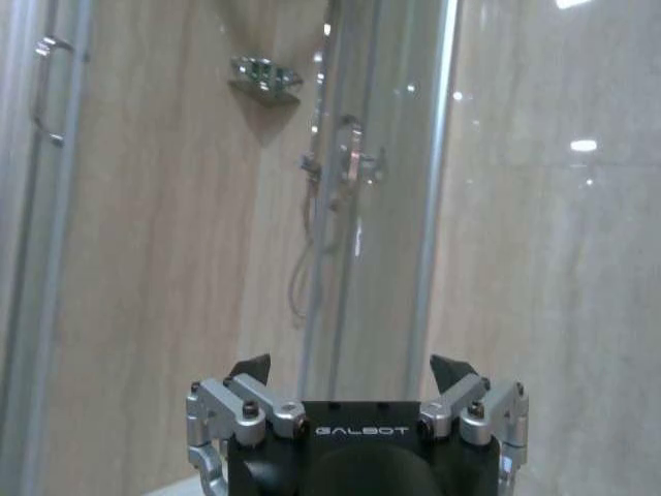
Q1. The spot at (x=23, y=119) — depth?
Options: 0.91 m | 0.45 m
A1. 0.91 m

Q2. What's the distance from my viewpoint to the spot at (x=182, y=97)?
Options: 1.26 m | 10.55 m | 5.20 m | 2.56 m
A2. 1.26 m

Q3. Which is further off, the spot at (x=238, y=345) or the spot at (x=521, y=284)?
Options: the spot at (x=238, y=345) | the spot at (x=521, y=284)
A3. the spot at (x=238, y=345)

